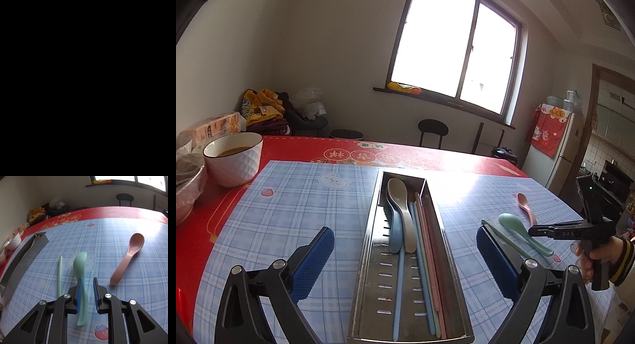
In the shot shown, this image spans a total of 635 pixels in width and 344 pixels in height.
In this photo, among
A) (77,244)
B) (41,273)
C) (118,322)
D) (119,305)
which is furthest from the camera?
(77,244)

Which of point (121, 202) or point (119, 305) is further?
point (121, 202)

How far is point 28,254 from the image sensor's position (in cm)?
21.7

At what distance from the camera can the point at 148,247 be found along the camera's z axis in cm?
15.3

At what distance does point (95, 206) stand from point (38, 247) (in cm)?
110.2

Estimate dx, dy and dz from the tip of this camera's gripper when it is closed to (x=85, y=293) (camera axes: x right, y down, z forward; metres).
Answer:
(-0.003, 0.017, 0.000)

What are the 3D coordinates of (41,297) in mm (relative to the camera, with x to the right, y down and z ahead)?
(-96, 83, 146)

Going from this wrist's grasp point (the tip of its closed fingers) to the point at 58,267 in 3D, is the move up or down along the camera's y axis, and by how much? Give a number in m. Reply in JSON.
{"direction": "up", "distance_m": 0.021}

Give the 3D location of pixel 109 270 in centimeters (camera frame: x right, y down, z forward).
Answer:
(4.9, 2.0, 14.9)

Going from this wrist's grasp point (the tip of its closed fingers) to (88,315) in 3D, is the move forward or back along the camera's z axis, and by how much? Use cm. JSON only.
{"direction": "back", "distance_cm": 2.2}

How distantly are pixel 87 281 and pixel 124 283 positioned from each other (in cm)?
6.8

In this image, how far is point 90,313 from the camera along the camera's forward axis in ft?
0.35

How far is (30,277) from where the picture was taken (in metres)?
0.19

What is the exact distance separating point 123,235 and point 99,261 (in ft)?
0.38

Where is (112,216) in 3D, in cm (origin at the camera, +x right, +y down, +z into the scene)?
(12.5, -19.3, 29.7)

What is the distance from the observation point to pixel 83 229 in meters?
0.27

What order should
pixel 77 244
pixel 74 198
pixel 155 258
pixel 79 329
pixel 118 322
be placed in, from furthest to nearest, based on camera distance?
pixel 74 198 > pixel 77 244 > pixel 155 258 > pixel 79 329 > pixel 118 322

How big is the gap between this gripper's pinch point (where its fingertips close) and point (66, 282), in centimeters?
5.2

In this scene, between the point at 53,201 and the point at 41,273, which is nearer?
the point at 41,273

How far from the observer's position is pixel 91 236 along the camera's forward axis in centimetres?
23.3

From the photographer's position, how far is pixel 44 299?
141 millimetres

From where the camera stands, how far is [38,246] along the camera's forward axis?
0.809 ft

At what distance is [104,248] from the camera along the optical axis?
7.39 inches

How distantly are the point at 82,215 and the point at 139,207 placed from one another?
1.09 meters

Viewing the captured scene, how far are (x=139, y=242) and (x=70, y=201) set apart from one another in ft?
4.05

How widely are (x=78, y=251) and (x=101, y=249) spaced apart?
58mm

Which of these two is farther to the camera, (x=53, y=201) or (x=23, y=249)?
(x=53, y=201)
